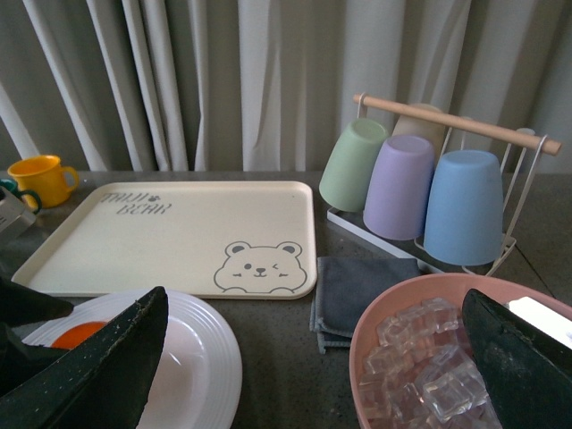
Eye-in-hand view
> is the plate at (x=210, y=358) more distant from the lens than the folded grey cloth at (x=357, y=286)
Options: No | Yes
No
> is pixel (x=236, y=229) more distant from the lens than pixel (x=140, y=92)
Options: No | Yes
No
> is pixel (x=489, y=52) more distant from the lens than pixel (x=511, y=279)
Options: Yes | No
Yes
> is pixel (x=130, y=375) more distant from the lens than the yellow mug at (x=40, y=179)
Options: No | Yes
No
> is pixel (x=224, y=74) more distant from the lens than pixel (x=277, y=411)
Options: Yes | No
Yes
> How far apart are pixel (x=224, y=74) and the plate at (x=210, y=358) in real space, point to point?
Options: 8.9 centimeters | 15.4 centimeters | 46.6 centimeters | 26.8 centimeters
46.6 centimeters
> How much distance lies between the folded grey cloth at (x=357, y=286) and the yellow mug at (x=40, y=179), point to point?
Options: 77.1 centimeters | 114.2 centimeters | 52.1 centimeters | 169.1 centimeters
52.1 centimeters
